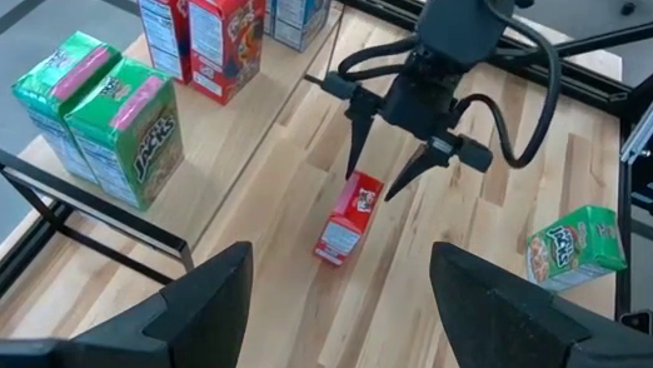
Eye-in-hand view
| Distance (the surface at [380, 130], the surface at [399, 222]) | 0.162m. |
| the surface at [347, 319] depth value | 0.507m. |
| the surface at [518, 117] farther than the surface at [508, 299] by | 0.668m. |
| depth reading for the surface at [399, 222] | 0.589m. |
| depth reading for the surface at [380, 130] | 0.666m. |
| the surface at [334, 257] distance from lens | 0.510m. |
